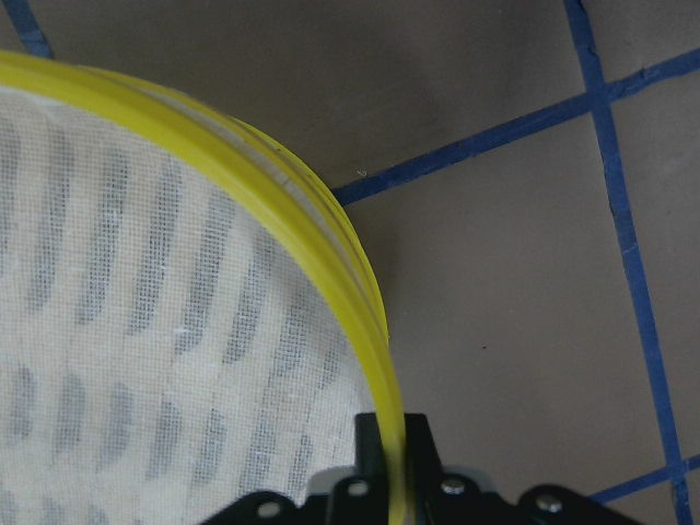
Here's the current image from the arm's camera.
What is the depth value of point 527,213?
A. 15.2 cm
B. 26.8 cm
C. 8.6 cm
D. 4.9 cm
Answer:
B.
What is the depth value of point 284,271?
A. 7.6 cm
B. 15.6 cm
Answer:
B.
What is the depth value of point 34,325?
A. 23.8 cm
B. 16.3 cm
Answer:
B.
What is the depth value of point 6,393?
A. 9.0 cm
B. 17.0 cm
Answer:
B.
